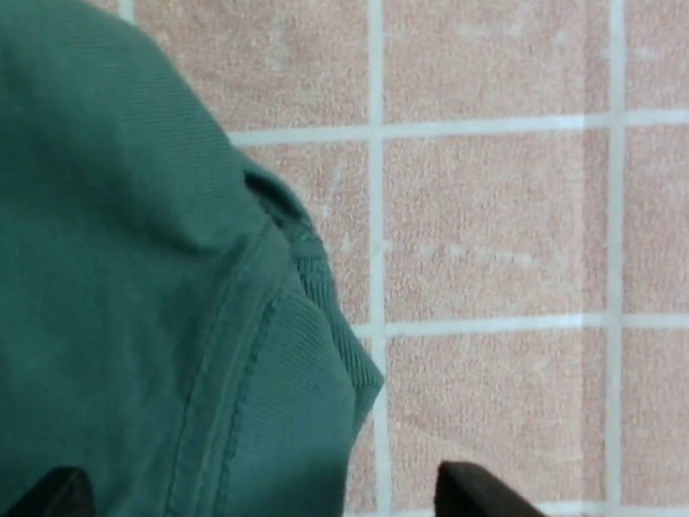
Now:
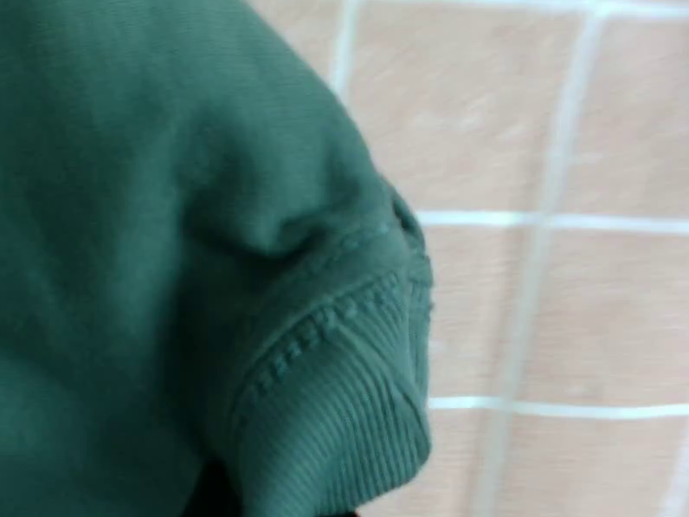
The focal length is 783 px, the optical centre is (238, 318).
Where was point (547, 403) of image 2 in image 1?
[663, 314]
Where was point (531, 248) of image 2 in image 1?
[610, 149]
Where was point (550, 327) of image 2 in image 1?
[652, 229]
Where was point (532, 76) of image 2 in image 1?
out of view
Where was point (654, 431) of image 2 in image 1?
out of view
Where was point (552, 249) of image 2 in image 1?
[638, 143]
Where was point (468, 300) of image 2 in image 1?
[554, 211]
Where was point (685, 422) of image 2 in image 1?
out of view
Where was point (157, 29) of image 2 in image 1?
out of view
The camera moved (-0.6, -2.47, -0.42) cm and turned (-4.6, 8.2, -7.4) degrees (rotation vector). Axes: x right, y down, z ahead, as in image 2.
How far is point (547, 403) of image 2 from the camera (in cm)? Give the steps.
In image 1: (663, 314)
Lens distortion: small
With the camera's turn undone = (663, 314) rotated by (4.6, -8.2, 7.4) degrees = (529, 298)
Disparity in y = 298 − 403 = -105 px
Pixels from centre = 298 − 318 = -20 px
Depth = (focal length × move down − pixels from centre × move ahead) / disparity = (783 × (-2.47) − (-20) × (-0.42)) / (-105) = (-1934.01 − 8.4) / (-105) = -1942.41 / (-105) = 18.5 cm
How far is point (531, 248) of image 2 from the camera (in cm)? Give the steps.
In image 1: (610, 149)
Lens distortion: small
With the camera's turn undone = (610, 149) rotated by (4.6, -8.2, 7.4) degrees = (507, 134)
Disparity in y = 134 − 248 = -114 px
Pixels from centre = 134 − 318 = -184 px
Depth = (focal length × move down − pixels from centre × move ahead) / disparity = (783 × (-2.47) − (-184) × (-0.42)) / (-114) = (-1934.01 − 77.28) / (-114) = -2011.29 / (-114) = 17.6 cm
